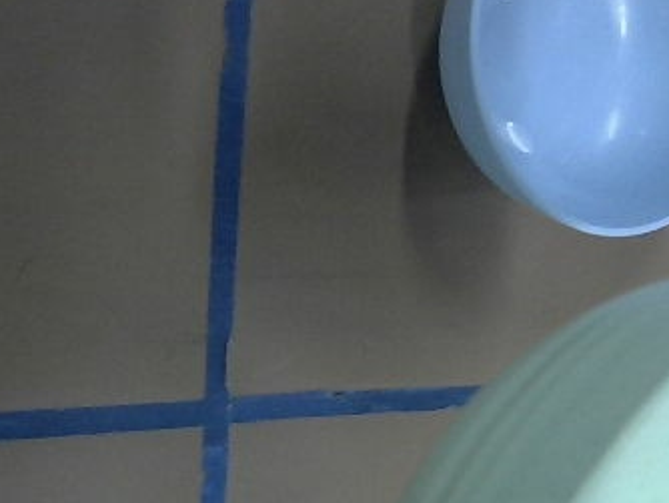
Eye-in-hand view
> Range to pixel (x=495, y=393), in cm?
13.5 cm
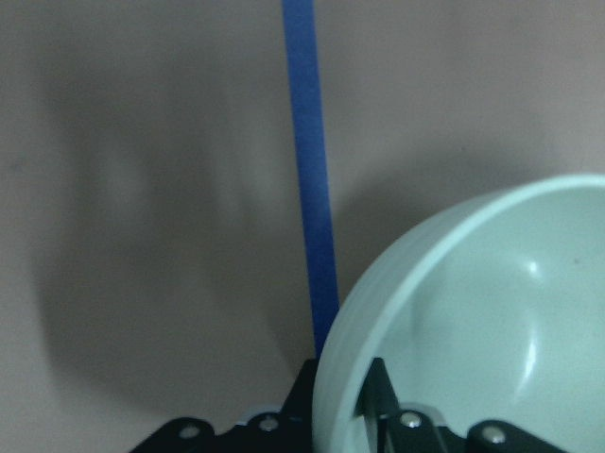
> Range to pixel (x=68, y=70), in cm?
12.3 cm
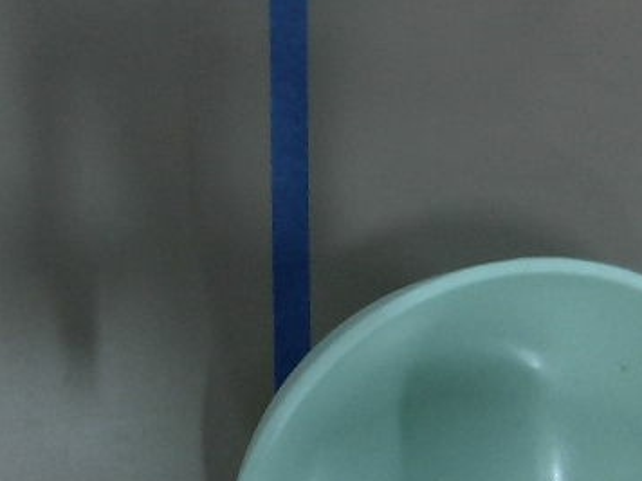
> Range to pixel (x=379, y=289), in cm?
22.5 cm
